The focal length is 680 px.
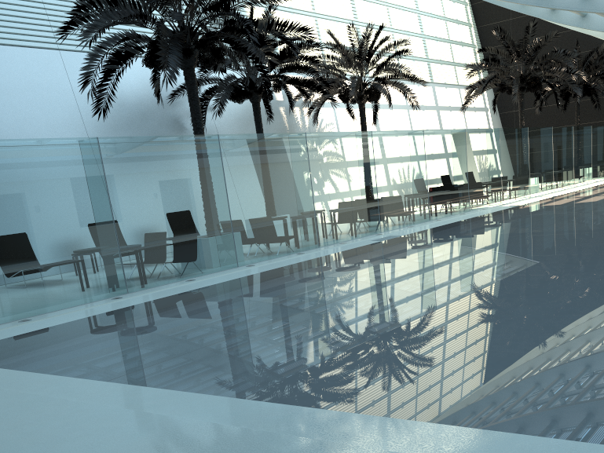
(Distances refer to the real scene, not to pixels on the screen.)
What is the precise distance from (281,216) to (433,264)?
4.92 meters

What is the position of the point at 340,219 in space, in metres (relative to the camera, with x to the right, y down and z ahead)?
(0.96, -0.16, 17.50)

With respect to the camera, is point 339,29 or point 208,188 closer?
point 208,188

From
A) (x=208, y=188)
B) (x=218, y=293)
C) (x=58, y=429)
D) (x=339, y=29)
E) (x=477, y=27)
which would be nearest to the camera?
(x=58, y=429)

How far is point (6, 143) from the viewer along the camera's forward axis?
35.8 ft

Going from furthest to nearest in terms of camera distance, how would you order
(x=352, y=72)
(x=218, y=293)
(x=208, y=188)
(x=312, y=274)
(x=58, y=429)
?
(x=352, y=72), (x=208, y=188), (x=312, y=274), (x=218, y=293), (x=58, y=429)

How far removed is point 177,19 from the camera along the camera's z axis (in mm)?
13030

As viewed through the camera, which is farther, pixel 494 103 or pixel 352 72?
pixel 494 103

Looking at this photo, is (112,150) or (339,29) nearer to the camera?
(112,150)

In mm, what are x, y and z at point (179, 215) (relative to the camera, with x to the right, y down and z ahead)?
(-2308, -178, 13419)

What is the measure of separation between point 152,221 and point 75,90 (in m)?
8.74

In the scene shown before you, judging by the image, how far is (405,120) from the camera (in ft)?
111

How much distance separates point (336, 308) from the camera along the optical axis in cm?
874

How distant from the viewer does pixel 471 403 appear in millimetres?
4500

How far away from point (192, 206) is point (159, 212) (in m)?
0.84

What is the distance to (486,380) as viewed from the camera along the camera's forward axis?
4.98 m

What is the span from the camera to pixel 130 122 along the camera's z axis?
21272mm

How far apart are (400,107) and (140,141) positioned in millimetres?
22484

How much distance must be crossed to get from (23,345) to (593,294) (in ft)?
23.0

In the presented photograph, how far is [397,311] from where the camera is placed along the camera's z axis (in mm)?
8058

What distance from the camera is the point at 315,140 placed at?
16869 millimetres

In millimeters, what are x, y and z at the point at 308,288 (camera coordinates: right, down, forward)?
(95, 955, 10723)

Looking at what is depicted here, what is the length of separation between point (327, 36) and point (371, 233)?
14237 millimetres
